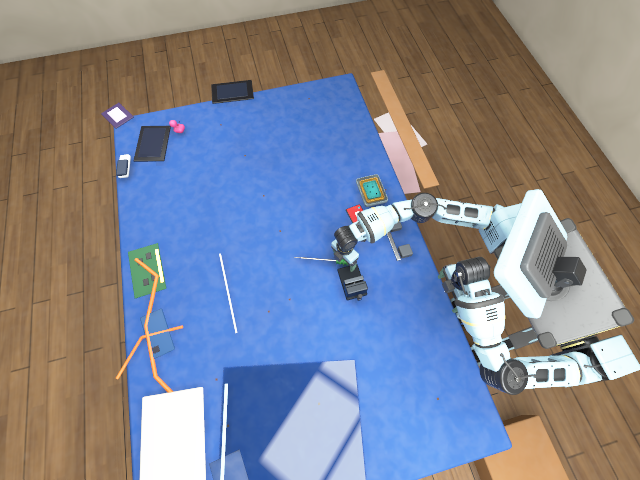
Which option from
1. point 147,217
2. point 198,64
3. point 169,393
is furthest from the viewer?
point 198,64

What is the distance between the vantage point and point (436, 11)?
3.441m

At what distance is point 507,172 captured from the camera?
2695 millimetres

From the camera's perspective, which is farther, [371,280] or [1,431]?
[1,431]

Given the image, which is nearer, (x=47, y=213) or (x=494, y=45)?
(x=47, y=213)

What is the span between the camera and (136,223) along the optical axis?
168.1 centimetres

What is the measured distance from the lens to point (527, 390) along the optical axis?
2082 mm

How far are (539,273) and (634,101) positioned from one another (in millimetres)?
2288

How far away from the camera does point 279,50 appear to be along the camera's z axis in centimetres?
321.8

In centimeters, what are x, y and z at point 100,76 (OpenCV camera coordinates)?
(-180.1, -134.1, 308.2)

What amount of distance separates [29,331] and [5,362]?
0.629 feet

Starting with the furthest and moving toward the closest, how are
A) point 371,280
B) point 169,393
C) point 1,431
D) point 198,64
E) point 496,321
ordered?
point 198,64, point 1,431, point 371,280, point 169,393, point 496,321

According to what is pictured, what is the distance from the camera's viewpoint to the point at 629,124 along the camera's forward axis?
2532 millimetres

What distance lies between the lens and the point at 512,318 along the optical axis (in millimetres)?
2251

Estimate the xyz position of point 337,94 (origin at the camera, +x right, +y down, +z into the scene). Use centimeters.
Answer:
(9.4, -77.9, 201.2)

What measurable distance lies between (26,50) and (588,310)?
4176 millimetres

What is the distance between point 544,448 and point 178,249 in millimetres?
1954

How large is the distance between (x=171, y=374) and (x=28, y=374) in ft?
4.289

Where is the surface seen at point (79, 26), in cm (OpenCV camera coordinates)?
(-195.0, -173.2, 304.7)

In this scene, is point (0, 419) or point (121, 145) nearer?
point (121, 145)

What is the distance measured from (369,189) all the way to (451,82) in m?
1.884

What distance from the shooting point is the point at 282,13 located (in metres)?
3.403

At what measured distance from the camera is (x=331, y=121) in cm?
193.3
